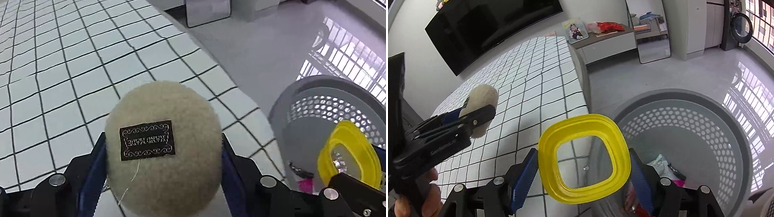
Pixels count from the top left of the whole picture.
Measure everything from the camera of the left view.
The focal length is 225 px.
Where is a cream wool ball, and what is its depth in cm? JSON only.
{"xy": [163, 150], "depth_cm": 9.3}
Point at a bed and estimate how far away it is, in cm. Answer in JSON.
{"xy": [23, 70], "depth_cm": 29.4}
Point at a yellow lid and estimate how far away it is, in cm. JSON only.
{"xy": [348, 154], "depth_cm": 14.4}
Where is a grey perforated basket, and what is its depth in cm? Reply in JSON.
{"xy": [343, 99], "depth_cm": 30.0}
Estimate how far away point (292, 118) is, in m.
0.34
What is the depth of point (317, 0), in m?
2.00
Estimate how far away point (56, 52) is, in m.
0.32
